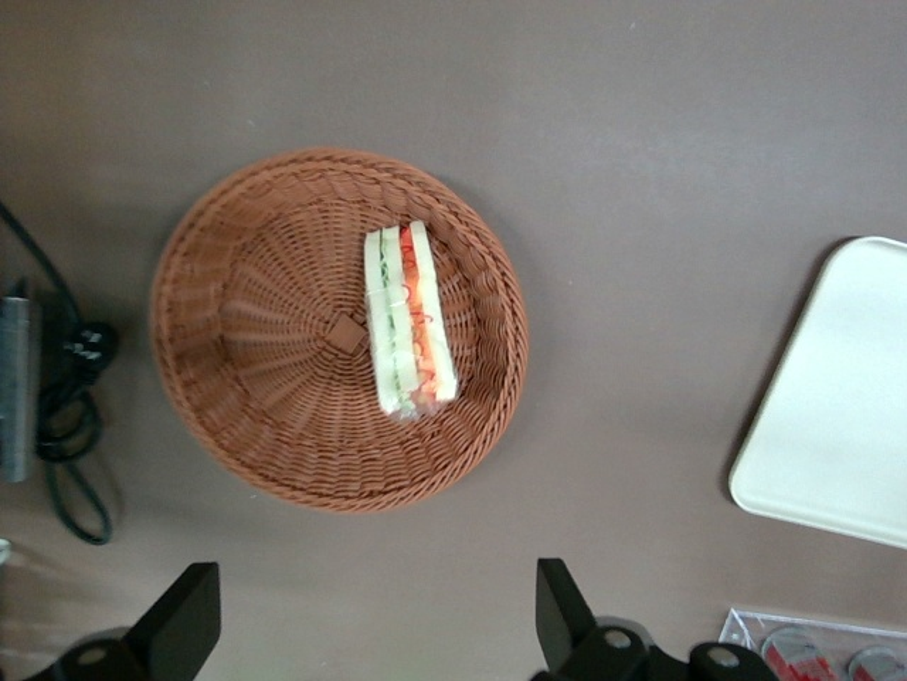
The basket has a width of 28.6 centimetres.
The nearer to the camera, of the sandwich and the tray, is the sandwich.
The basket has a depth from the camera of 46.7 centimetres.
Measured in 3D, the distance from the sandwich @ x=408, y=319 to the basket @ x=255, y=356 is 16.6 centimetres.
